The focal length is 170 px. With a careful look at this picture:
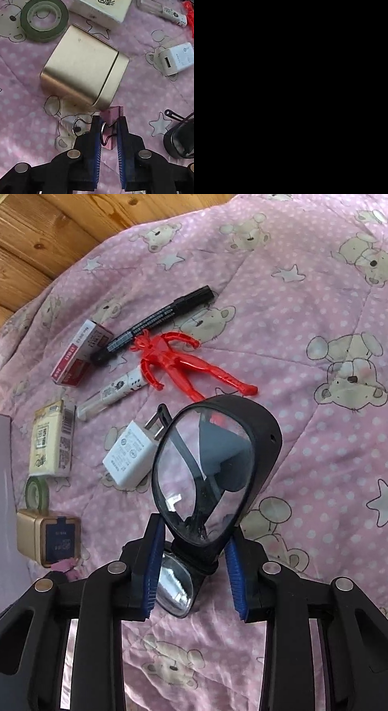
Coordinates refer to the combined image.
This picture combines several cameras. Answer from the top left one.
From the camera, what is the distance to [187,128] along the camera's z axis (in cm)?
17.3

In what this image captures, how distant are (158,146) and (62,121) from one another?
107mm

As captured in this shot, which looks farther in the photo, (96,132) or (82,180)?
(96,132)

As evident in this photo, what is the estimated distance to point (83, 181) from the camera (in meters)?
0.07

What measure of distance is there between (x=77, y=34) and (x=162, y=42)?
12.4 centimetres

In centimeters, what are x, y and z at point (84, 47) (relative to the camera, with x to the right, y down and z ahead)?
(-0.9, -3.4, 11.3)

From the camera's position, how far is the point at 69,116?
0.490 feet

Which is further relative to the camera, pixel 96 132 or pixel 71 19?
pixel 71 19

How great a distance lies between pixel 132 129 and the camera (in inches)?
6.62

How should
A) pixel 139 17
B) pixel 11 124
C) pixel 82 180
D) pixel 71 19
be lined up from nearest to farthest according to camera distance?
pixel 82 180, pixel 11 124, pixel 71 19, pixel 139 17

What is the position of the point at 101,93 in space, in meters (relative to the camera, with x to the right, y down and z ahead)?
(0.003, -0.002, 0.115)

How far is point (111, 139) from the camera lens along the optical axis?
0.432 ft

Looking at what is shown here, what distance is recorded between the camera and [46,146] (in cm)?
14.0

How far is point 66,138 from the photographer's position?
0.479 feet

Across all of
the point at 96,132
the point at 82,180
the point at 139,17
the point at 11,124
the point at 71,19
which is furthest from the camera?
the point at 139,17

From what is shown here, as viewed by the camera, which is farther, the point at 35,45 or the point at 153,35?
the point at 153,35

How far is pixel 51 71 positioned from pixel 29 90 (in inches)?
1.84

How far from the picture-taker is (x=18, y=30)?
5.54 inches

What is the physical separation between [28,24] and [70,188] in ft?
0.46

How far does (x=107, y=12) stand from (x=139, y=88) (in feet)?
0.28

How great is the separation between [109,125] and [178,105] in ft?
0.36

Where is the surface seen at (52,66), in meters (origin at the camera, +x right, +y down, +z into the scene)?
(-0.029, -0.020, 0.106)

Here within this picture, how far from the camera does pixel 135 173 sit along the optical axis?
75 mm
